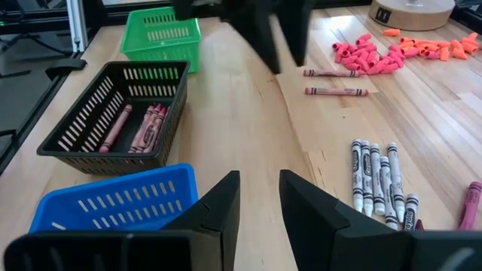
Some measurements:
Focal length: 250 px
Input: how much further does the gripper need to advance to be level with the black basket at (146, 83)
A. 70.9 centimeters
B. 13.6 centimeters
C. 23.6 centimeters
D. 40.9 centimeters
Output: C.
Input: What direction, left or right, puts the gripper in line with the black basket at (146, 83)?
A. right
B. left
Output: B.
